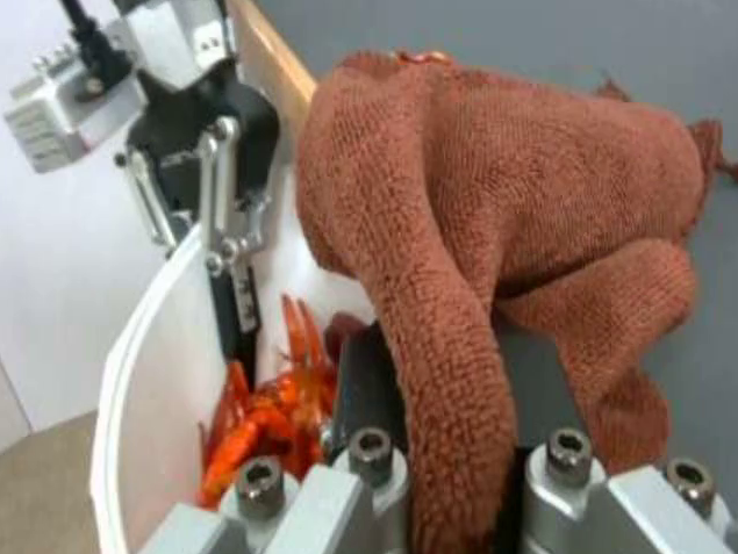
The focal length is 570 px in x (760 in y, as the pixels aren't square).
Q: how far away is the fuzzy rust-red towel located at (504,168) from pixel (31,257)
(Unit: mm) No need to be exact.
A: About 1032 mm.
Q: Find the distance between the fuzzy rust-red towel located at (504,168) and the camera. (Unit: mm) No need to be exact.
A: About 133 mm.
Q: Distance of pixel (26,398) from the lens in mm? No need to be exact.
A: About 1078 mm.
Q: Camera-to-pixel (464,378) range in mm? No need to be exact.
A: About 94 mm.
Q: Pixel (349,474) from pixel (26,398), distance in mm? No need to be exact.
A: About 1193 mm.
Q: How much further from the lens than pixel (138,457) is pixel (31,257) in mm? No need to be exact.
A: About 738 mm.
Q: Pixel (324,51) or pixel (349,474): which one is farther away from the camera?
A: Pixel (324,51).
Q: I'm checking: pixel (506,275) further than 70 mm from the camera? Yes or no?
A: Yes.
